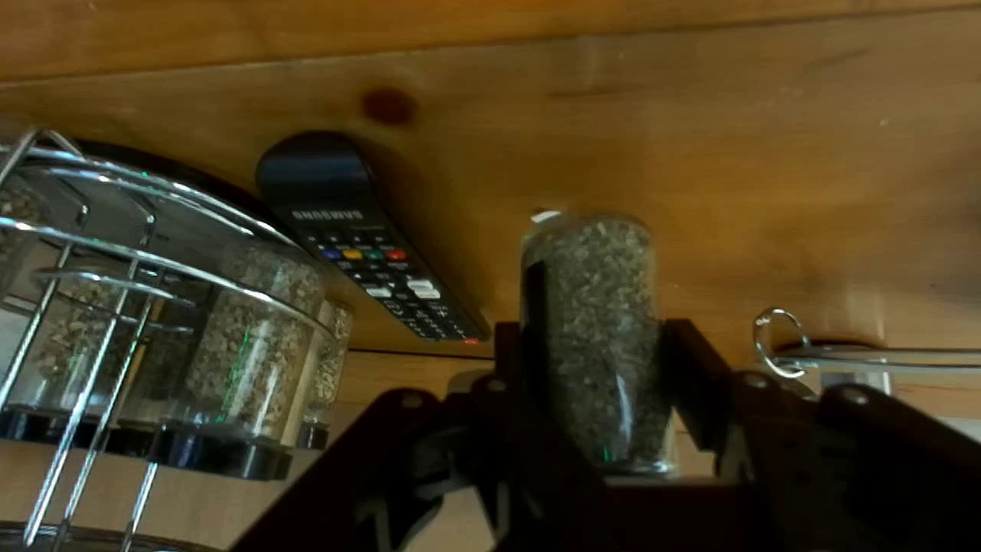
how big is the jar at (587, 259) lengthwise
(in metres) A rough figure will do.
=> 0.07m.
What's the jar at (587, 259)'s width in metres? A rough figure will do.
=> 0.03m.
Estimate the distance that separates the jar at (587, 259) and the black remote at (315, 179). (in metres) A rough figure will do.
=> 0.09m.
